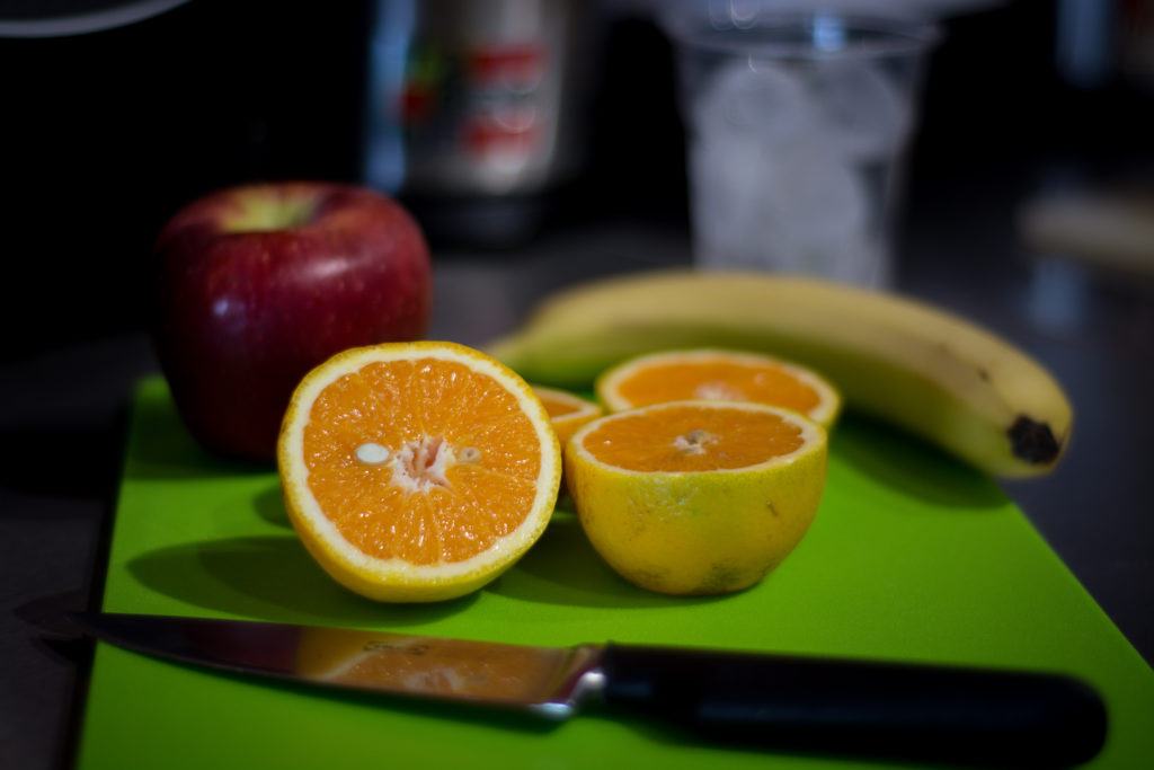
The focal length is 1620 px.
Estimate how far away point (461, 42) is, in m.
0.580
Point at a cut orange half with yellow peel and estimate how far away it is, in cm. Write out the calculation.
Position in the image: (418, 469)
Endpoints: (277, 454), (559, 483)
Size in pixels = √((559 − 277)² + (483 − 454)²) = 283 px
Physical size ≈ 6.8 cm
Distance from the camera = focal length × physical size / size in pixels = 1620 × 6.8 / 283 = 38.9 cm
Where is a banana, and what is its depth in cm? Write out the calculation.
Position in the image: (823, 338)
Endpoints: (541, 301), (1067, 403)
Size in pixels = √((1067 − 541)² + (403 − 301)²) = 536 px
Physical size ≈ 16.4 cm
Distance from the camera = focal length × physical size / size in pixels = 1620 × 16.4 / 536 = 49.6 cm
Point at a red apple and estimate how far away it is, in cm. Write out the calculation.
Position in the image: (278, 299)
Endpoints: (170, 382), (398, 204)
Size in pixels = √((398 − 170)² + (382 − 204)²) = 289 px
Physical size ≈ 7.9 cm
Distance from the camera = focal length × physical size / size in pixels = 1620 × 7.9 / 289 = 44.3 cm
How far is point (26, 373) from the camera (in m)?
0.527
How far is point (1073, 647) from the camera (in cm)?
38.2
